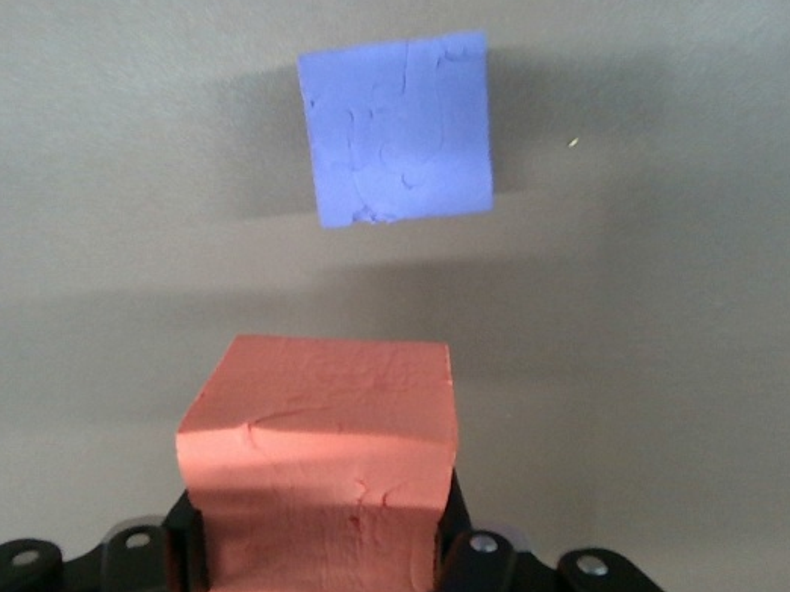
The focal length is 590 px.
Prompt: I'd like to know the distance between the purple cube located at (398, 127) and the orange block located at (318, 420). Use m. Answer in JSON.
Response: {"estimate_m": 0.107}

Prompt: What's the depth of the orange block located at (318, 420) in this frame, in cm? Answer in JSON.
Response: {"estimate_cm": 13.1}

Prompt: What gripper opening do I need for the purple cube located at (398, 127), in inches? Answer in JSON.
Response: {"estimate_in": 2.4}

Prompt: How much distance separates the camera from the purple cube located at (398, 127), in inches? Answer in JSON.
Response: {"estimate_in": 7.7}

